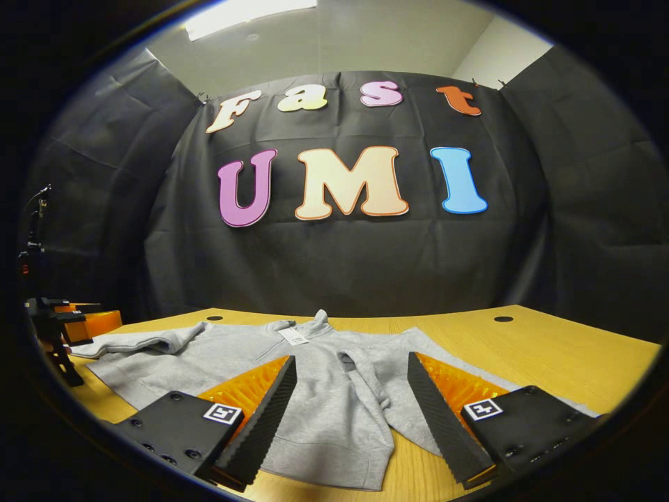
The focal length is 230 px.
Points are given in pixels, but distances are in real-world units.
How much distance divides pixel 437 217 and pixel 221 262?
2.631ft

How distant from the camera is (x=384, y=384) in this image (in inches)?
9.01

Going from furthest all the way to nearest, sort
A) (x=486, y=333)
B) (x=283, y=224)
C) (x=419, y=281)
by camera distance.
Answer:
(x=283, y=224)
(x=419, y=281)
(x=486, y=333)

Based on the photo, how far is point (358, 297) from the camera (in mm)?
686

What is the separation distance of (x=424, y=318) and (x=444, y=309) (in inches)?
4.33

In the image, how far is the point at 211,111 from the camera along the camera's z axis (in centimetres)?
89.6

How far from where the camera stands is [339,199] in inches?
27.82

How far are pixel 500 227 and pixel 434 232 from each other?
25.0 centimetres

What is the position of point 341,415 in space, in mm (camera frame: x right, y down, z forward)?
(2, 188, 168)

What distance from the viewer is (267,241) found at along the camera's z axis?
0.76 meters

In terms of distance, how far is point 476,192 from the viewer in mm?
621

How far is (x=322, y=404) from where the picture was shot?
0.641 feet

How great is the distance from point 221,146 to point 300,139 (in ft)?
1.33

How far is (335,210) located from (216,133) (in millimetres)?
810

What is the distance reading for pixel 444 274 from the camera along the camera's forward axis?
63.3 centimetres

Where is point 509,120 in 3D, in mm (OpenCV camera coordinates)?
(761, -681, 585)

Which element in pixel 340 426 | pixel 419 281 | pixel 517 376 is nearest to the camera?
pixel 340 426

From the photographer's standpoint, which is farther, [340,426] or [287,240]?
[287,240]

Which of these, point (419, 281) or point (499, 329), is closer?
point (499, 329)

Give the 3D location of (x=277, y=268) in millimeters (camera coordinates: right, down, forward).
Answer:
(-197, 68, 747)

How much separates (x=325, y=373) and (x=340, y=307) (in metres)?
0.42

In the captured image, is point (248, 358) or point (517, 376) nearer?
point (517, 376)

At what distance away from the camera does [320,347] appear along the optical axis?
1.247ft
